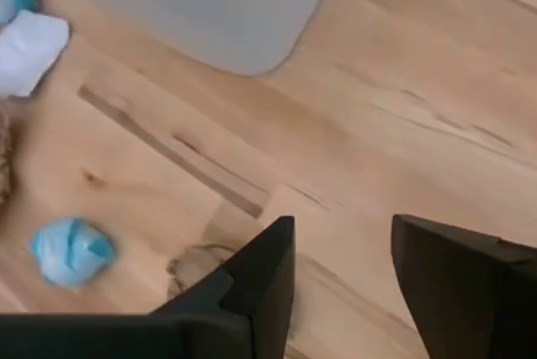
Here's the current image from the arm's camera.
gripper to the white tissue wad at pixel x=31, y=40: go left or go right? Left
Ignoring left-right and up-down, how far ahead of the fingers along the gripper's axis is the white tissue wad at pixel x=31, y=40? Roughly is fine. About 27 centimetres
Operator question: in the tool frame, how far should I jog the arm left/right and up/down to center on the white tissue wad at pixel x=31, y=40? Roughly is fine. 26 centimetres to the left / 3 centimetres up
